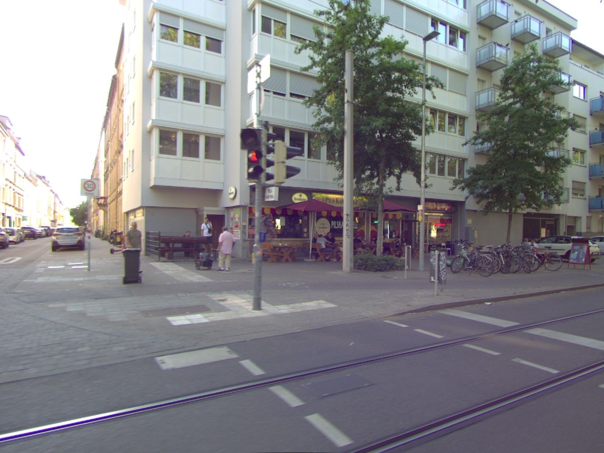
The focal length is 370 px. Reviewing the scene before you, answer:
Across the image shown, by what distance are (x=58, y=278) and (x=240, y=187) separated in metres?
8.68

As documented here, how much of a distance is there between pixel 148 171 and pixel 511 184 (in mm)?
17750

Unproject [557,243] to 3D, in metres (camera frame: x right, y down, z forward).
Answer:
(14.67, 0.94, 21.52)

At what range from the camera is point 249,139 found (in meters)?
6.77

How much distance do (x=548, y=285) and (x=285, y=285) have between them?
747 cm

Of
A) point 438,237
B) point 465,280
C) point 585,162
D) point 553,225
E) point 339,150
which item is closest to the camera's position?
point 465,280

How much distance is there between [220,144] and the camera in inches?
762

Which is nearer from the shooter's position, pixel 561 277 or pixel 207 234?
pixel 561 277

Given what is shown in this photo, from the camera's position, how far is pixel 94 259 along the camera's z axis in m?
16.0

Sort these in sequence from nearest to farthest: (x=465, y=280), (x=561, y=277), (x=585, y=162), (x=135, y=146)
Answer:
(x=465, y=280) < (x=561, y=277) < (x=135, y=146) < (x=585, y=162)

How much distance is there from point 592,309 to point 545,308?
97 centimetres

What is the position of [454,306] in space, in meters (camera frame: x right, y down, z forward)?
(3.17, 1.59, 7.76)

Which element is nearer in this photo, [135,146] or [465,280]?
[465,280]

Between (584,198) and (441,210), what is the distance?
58.6 feet

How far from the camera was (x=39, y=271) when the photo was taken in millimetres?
11791

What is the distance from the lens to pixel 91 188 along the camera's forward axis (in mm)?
13023

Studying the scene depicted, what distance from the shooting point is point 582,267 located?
54.1ft

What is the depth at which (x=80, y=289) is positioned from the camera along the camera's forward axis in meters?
8.68

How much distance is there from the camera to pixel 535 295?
9.36m

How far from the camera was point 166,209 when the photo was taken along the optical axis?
63.5ft

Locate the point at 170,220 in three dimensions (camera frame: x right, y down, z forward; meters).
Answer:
(-6.91, -0.30, 19.42)

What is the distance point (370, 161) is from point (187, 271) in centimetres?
930

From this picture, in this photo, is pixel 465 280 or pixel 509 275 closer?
pixel 465 280
